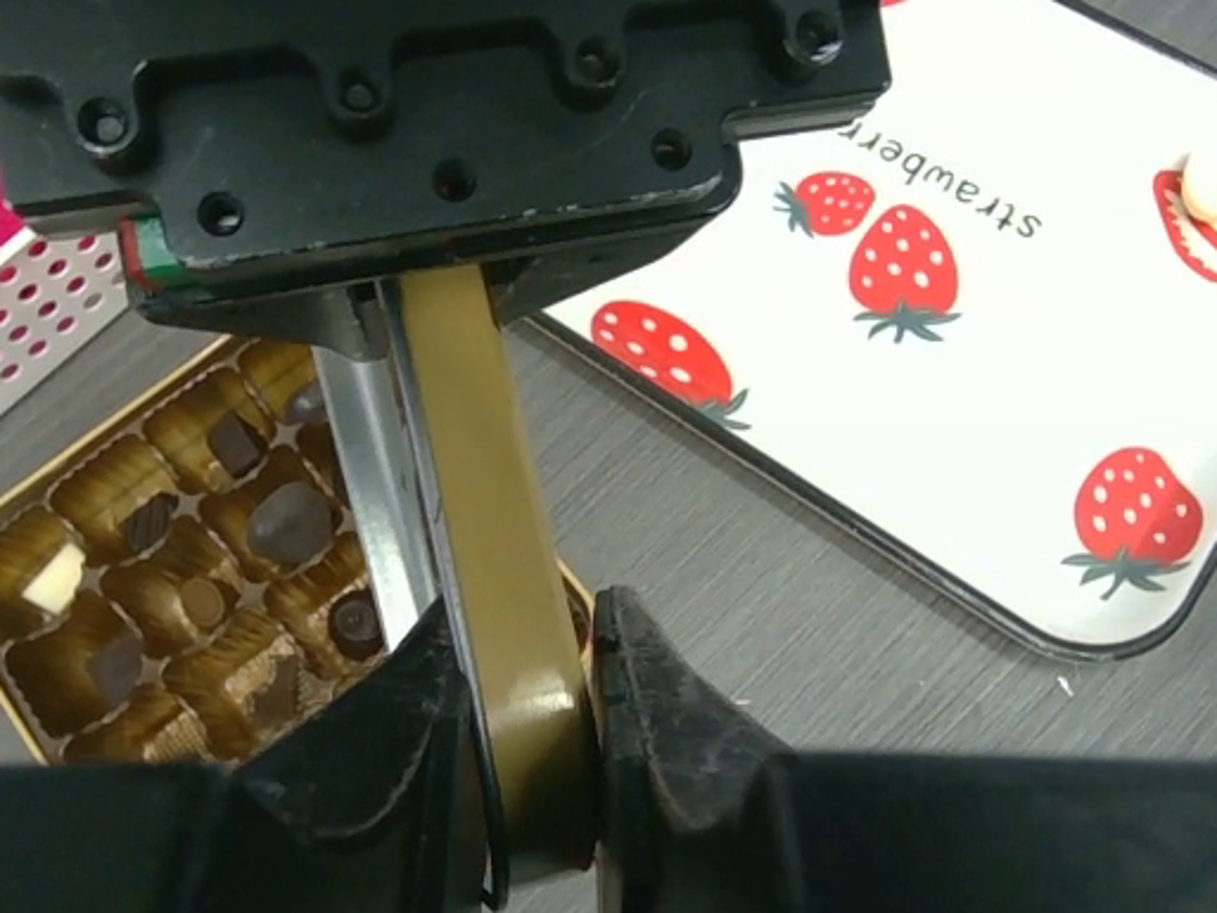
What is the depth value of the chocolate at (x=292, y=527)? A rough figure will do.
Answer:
about 39 cm
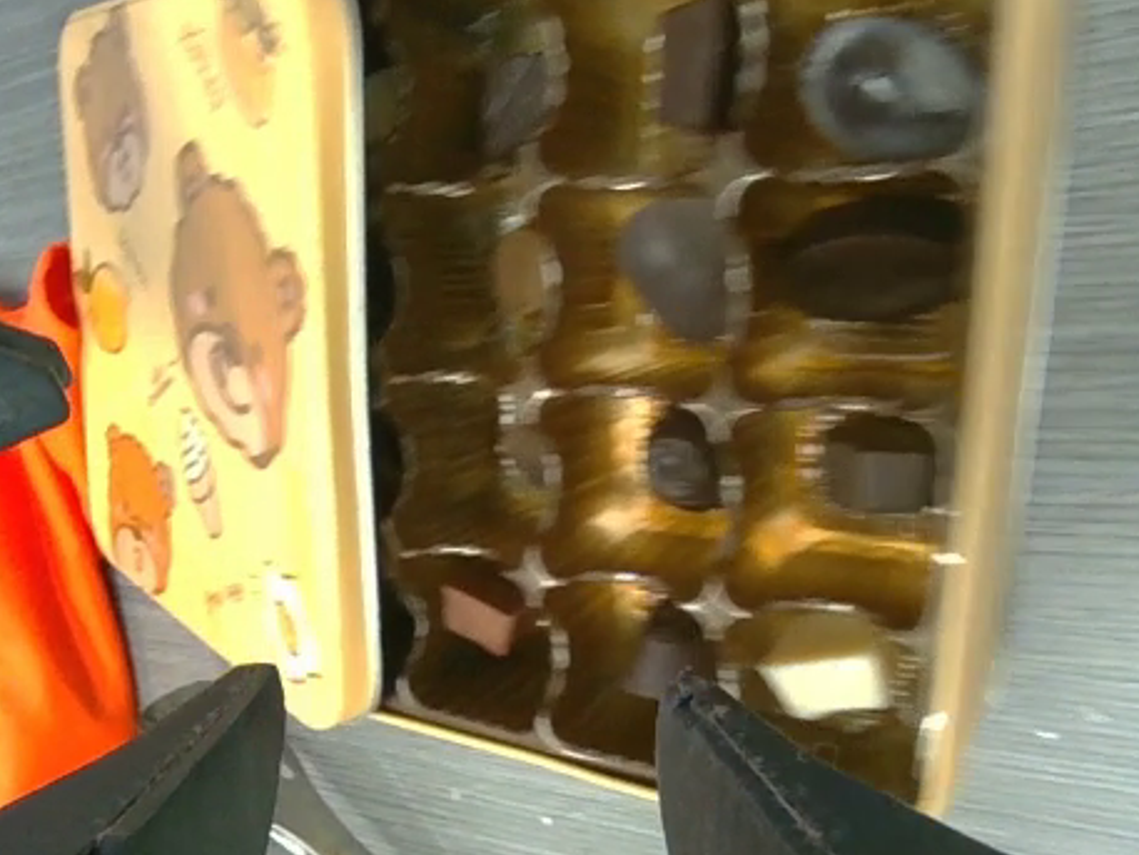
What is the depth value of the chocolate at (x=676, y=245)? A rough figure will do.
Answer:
about 23 cm
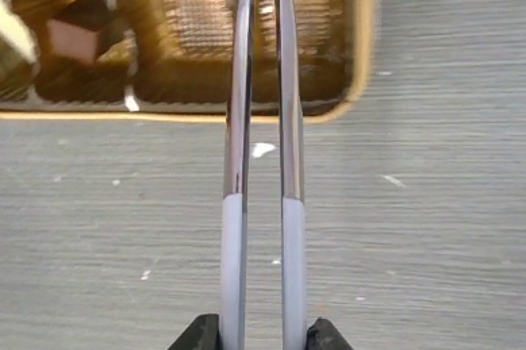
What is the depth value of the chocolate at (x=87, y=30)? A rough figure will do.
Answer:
about 23 cm
